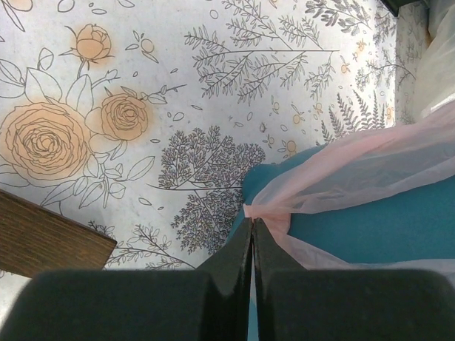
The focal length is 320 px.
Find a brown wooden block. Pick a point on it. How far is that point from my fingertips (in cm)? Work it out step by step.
Where the fingertips would meet: pixel (253, 221), depth ≈ 14.9 cm
Brown wooden block: pixel (13, 237), depth ≈ 13.8 cm
Ahead = object depth - fingertip depth = 13.8 - 14.9 = -1.1 cm
Right of the fingertips ≈ -10.5 cm
Down from the fingertips ≈ 0.6 cm
Distance = sqrt(ahead^2 + right^2 + down^2) = sqrt((-1.1)^2 + (-10.5)^2 + 0.6^2) = 10.6 cm
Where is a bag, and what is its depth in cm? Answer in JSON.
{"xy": [347, 184], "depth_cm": 15.3}
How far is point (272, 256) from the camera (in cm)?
9.6
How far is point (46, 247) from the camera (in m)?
0.146
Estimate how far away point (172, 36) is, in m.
0.193
